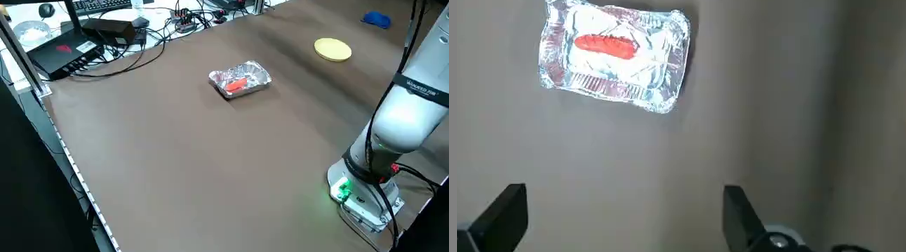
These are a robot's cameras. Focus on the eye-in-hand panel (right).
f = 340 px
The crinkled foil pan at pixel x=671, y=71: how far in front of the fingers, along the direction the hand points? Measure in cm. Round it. Close to 38 cm.
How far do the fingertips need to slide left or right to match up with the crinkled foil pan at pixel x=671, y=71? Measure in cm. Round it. That's 4 cm right.
